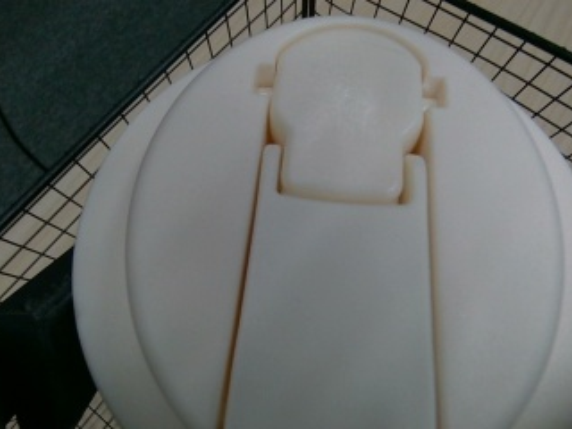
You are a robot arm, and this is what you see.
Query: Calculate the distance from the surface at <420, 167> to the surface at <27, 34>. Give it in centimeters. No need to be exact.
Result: 154 cm
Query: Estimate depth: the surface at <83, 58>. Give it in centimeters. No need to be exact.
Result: 119 cm
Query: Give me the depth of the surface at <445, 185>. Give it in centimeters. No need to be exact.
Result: 6 cm
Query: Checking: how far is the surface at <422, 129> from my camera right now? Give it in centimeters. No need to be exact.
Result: 7 cm
